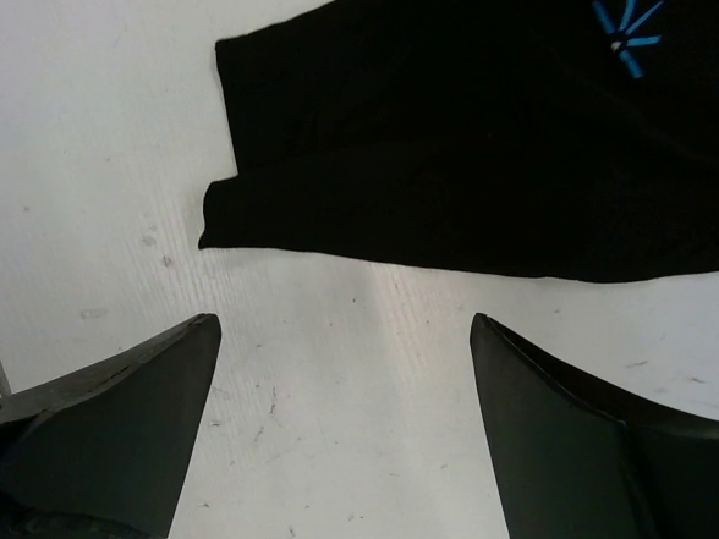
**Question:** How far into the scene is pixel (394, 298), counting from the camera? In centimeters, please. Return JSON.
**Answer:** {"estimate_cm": 28.4}

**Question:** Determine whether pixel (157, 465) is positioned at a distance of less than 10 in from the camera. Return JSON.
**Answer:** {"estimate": true}

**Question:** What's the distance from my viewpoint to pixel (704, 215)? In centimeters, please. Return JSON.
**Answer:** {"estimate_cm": 27.4}

